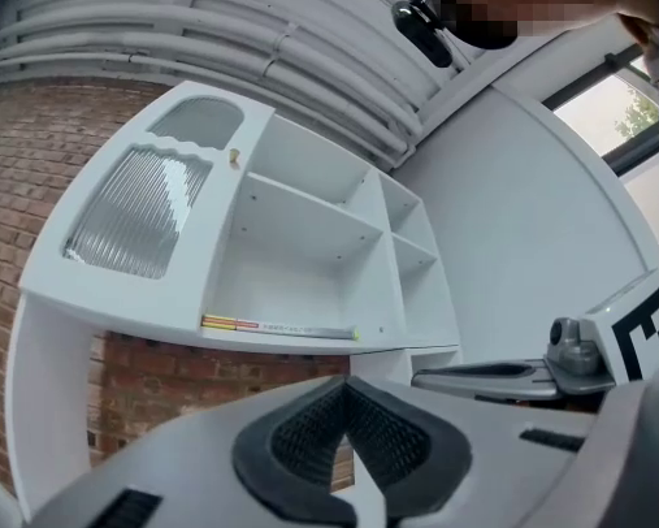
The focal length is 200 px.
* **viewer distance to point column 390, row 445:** 0.060m.
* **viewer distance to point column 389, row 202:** 0.837m.
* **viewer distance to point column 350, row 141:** 1.265m.
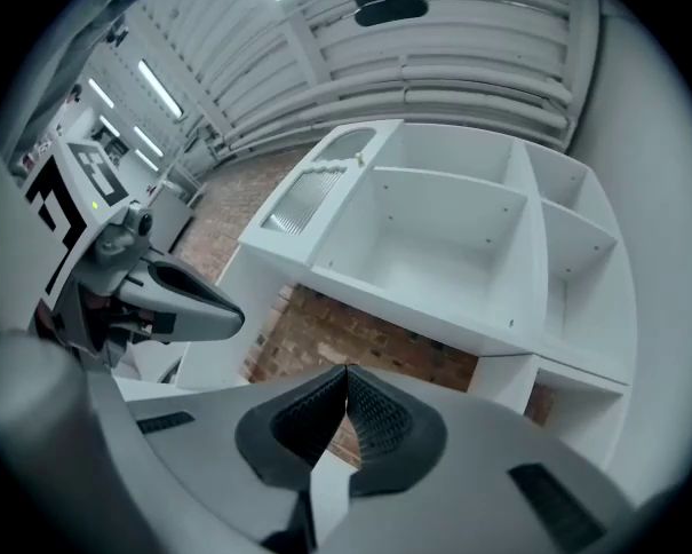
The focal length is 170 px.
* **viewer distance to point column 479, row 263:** 0.450m.
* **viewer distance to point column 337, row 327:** 0.609m.
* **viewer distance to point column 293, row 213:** 0.443m.
